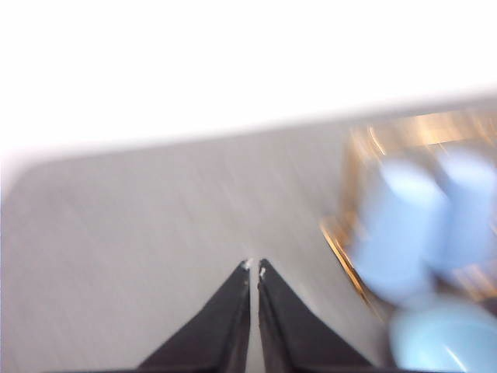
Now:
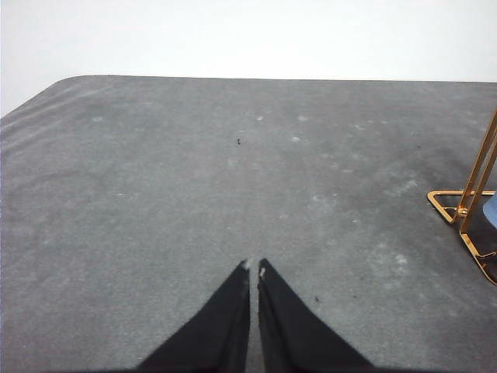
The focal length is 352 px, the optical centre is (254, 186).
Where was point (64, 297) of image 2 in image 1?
out of view
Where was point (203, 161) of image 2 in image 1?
[161, 237]
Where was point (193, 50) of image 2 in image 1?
[133, 122]
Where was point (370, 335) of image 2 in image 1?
hidden
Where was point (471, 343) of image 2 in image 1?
hidden
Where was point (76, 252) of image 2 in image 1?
[80, 342]
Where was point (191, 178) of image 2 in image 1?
[154, 256]
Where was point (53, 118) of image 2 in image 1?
[23, 214]
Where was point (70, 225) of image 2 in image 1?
[69, 320]
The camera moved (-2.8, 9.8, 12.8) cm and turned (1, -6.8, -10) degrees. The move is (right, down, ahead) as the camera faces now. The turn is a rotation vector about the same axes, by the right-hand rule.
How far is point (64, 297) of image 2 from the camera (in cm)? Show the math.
Match in image 1: out of view, so can't triangulate
Depth by eye ≈ 26.1 cm
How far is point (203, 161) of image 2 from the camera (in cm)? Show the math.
Match in image 1: (161, 237)
Lens distortion: small
Corrected for the turn = (161, 237) rotated by (-1, 6.8, 10) degrees = (196, 229)
Shift in y = 229 - 161 = 68 px
Pixels from centre = 229 - 186 = 43 px
Depth = (focal length * move down - pixels from centre * move ahead) / shift = (352 * 9.8 - 43 * 12.8) / 68 = (3449.6 - 550.4) / 68 = 2899.2 / 68 = 42.6 cm
